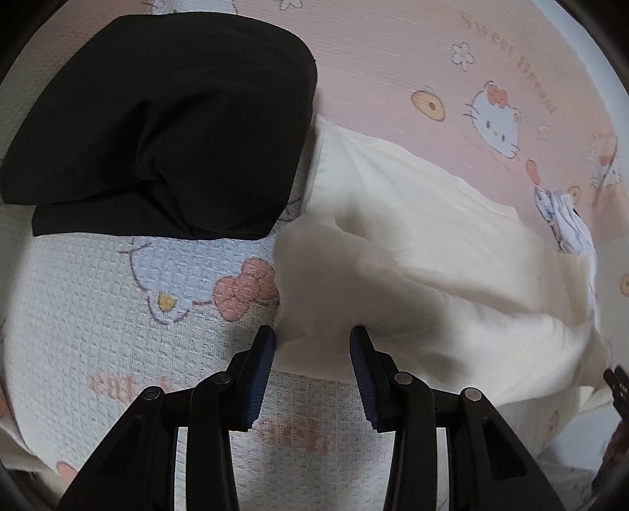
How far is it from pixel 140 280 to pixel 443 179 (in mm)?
297

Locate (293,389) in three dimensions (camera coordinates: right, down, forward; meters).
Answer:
(-0.012, 0.074, 0.132)

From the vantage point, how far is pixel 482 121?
315 mm

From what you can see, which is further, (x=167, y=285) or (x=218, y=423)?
(x=167, y=285)

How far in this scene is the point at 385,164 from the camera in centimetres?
21.5

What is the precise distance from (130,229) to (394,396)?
7.03 inches

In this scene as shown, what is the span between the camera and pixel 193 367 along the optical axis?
0.395 feet

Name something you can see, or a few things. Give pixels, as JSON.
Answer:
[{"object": "cream cloth garment", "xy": [413, 244]}, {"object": "folded black garment", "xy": [157, 130]}]

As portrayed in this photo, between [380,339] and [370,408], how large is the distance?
5.8cm

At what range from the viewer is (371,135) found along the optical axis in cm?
23.9

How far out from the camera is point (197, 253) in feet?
0.47

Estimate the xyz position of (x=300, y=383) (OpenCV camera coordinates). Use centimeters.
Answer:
(-0.8, 7.1, 13.4)

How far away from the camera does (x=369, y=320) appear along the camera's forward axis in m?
0.12

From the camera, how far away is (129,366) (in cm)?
10.7

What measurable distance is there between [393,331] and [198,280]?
11.9cm

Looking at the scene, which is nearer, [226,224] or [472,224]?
[226,224]

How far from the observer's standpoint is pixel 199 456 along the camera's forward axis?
0.125 ft

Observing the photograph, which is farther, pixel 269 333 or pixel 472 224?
pixel 472 224
